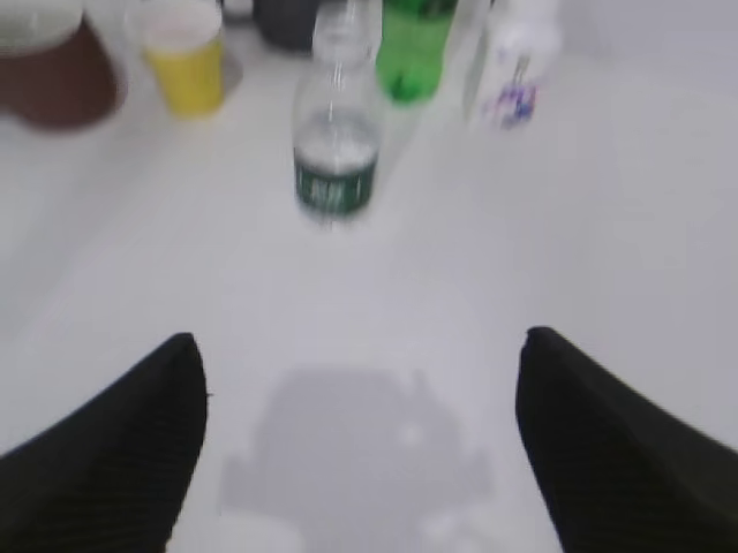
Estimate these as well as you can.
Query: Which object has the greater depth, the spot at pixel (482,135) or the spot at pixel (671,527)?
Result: The spot at pixel (482,135)
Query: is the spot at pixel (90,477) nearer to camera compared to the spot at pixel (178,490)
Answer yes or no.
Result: Yes
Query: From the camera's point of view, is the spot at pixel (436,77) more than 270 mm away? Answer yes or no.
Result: Yes
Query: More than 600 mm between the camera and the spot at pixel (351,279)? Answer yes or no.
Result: No
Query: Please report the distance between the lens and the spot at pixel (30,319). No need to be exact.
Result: About 371 mm
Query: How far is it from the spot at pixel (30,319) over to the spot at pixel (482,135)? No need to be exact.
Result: About 369 mm
